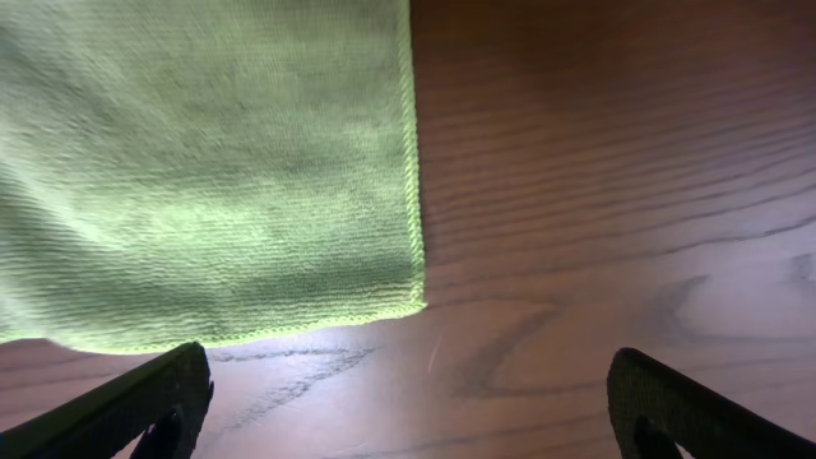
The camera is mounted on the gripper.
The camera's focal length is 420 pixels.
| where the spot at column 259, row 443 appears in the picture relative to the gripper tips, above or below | Below |
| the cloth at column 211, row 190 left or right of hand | Left |
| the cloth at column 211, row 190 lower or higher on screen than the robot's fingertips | Higher |
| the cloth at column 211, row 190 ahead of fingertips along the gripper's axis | 3 inches |
